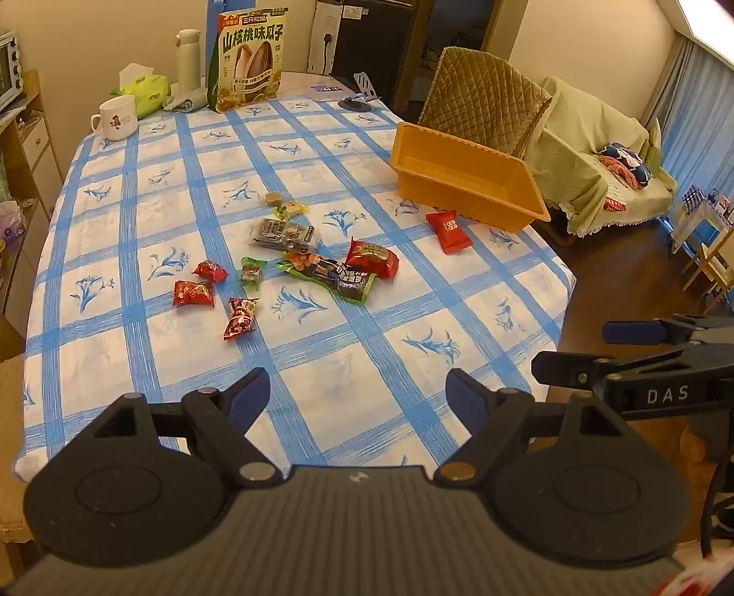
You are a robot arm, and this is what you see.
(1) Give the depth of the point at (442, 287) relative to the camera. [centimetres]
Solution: Maybe 42 cm.
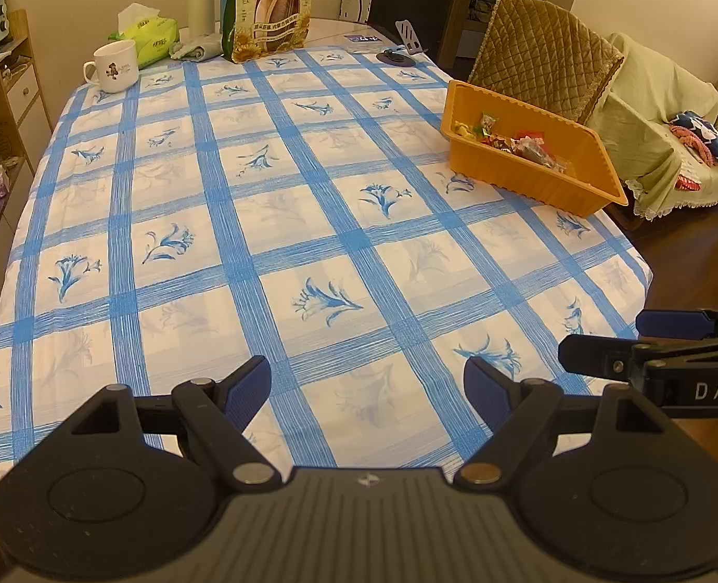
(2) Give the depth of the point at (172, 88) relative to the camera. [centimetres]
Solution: Maybe 55 cm.
